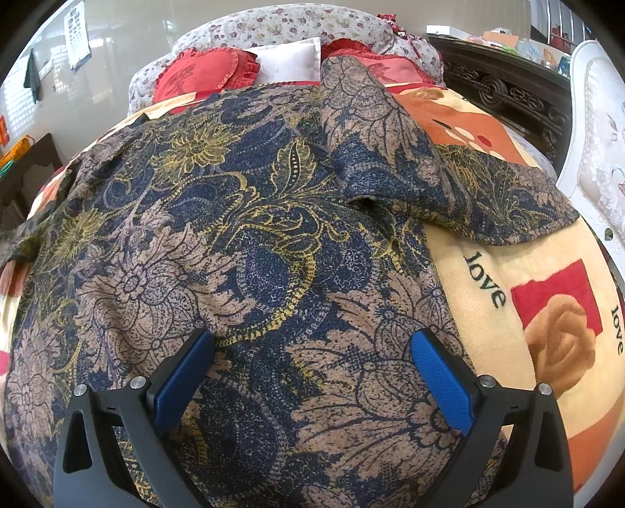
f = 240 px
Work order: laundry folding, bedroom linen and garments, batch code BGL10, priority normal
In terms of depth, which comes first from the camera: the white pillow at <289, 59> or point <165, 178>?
Point <165, 178>
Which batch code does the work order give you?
BGL10
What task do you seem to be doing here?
I seem to be handling or folding a garment laid out on a bed.
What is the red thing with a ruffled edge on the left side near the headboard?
It is a red pillow with a frilled trim.
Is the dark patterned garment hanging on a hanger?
No, it's on the bed.
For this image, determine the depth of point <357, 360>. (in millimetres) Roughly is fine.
About 99 mm
